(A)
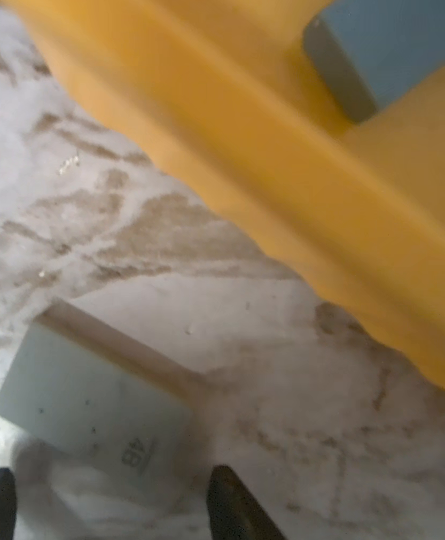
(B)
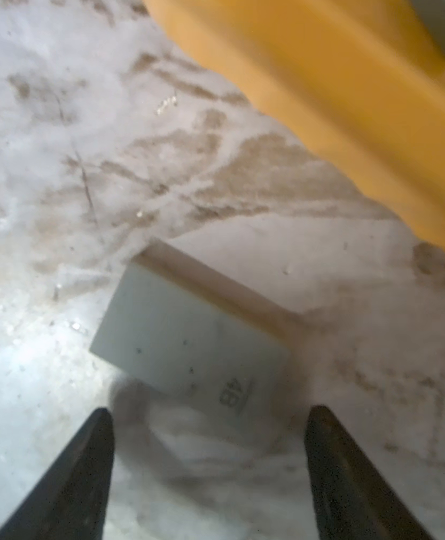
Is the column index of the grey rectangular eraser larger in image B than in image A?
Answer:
yes
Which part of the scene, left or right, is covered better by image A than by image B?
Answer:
right
